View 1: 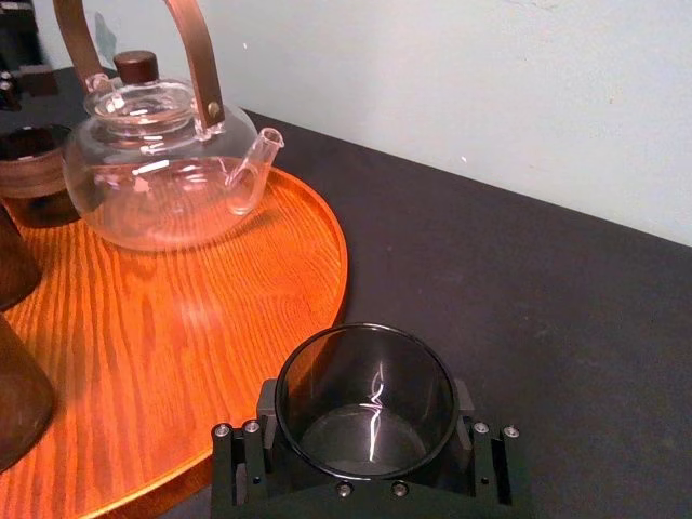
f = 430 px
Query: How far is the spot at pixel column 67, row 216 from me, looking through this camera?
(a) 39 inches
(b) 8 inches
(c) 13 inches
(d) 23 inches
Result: c
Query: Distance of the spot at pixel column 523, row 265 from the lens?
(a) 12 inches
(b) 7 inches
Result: a
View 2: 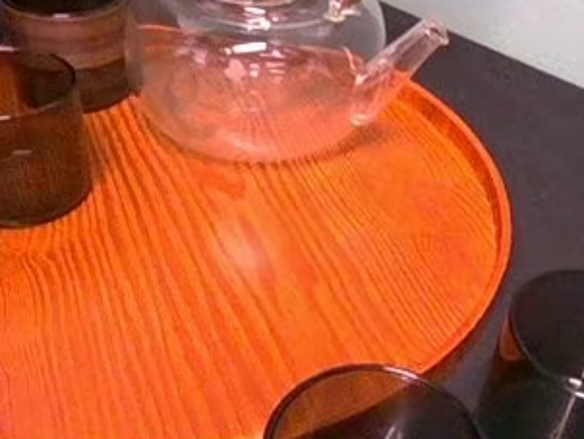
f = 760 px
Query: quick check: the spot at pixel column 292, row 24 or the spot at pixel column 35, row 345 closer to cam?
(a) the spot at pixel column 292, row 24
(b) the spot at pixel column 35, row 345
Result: b
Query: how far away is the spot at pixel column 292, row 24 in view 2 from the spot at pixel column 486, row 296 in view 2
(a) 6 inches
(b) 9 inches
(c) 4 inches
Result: a
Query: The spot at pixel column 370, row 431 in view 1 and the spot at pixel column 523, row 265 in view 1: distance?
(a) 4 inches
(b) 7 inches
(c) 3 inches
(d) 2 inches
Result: b
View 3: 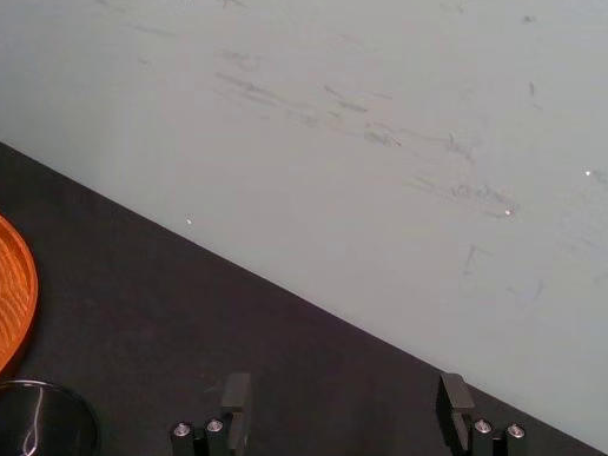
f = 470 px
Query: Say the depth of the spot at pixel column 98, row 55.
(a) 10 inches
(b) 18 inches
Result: b
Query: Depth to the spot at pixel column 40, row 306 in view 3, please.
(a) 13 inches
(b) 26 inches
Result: a
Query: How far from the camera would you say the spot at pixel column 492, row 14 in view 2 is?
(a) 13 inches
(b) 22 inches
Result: b
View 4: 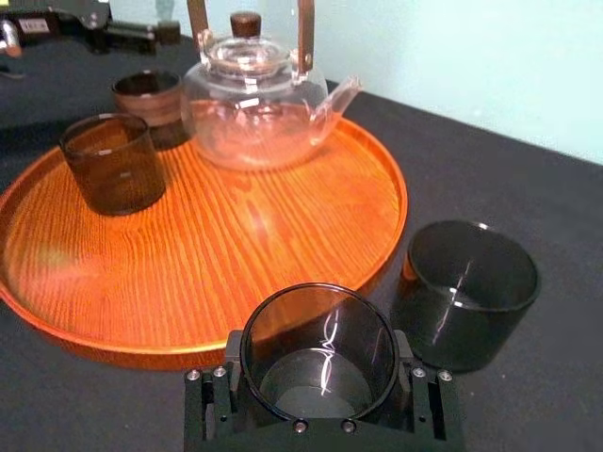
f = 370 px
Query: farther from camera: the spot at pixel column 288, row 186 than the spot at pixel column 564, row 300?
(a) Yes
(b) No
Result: a
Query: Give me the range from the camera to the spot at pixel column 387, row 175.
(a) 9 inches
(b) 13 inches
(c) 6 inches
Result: b
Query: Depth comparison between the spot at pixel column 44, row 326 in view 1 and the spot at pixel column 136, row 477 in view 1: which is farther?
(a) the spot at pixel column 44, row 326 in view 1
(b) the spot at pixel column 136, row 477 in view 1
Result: a
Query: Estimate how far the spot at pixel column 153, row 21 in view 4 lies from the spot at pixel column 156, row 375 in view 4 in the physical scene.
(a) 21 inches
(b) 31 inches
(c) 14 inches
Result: b
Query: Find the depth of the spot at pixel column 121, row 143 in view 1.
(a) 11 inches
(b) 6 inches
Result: a
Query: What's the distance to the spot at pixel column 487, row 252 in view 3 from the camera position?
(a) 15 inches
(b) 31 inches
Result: a
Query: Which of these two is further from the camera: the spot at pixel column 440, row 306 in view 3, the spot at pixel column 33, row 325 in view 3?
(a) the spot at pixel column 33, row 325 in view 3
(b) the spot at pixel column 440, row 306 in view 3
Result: b
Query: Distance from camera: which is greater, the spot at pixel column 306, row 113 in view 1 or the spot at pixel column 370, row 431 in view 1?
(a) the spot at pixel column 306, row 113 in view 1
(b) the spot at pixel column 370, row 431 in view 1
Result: a
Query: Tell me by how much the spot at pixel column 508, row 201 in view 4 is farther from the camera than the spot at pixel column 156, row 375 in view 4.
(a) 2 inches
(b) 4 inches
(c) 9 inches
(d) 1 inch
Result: b
